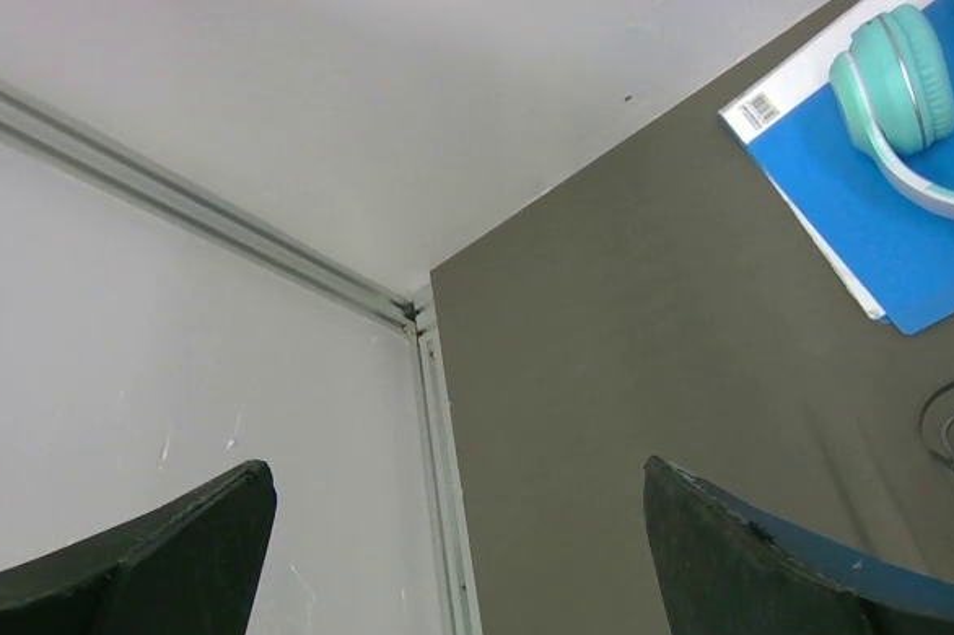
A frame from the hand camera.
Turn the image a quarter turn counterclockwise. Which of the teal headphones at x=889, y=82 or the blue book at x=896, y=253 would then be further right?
the blue book

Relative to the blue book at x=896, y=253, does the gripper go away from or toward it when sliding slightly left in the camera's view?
away from

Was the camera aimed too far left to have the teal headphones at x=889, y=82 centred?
yes

